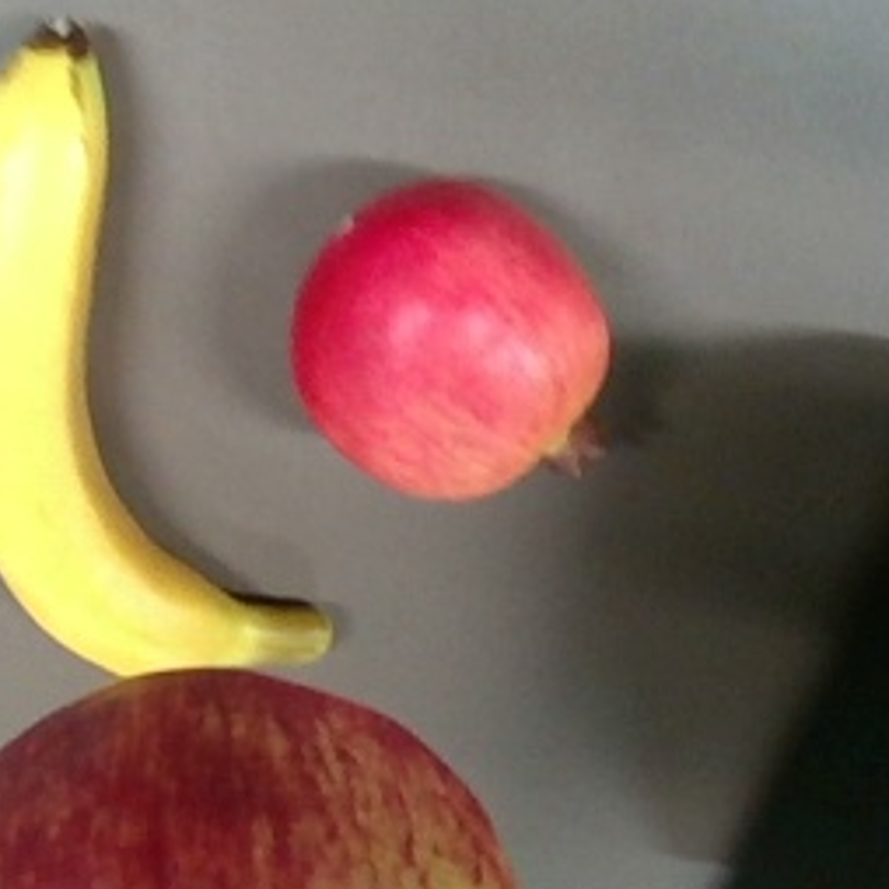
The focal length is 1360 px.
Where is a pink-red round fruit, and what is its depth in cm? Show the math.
Position in the image: (453, 344)
Edge pixels: (399, 187), (495, 491)
Size in the image = sqrt((495 - 399)**2 + (491 - 187)**2) = 319 px
Real size ~ 7.7 cm
Distance = focal length * real size / size in the image = 1360 * 7.7 / 319 = 32.8 cm
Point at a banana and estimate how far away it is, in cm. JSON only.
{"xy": [89, 572], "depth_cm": 37.7}
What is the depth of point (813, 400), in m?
0.392
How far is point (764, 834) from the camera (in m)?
0.443
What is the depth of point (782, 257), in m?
0.373
